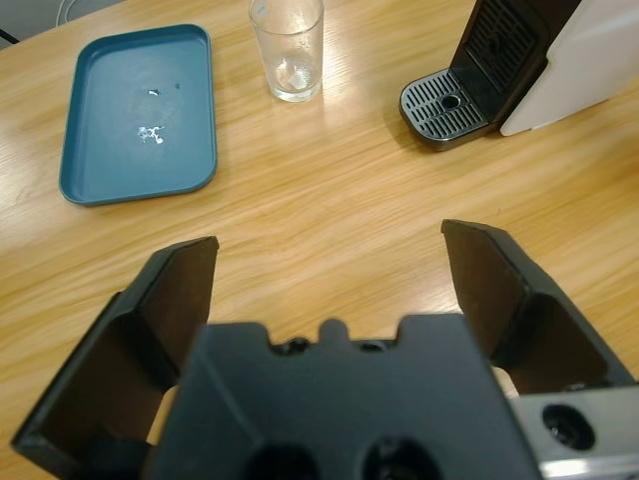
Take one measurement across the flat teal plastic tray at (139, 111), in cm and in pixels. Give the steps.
Physical span: about 17.3 cm
Opposite edges: (66, 118), (214, 111)
Span in pixels = sqrt((214 - 66)^2 + (118 - 111)^2) = 148 px
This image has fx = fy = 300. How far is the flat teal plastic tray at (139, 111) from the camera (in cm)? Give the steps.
Depth = focal length * physical span / span in pixels = 300 * 17.3 / 148 = 35.1 cm
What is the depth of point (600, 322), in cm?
28.1
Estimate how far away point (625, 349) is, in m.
0.27
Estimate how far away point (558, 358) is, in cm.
6.9
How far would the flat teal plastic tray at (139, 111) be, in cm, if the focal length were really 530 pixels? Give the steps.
Depth = focal length * physical span / span in pixels = 530 * 17.3 / 148 = 62.0 cm
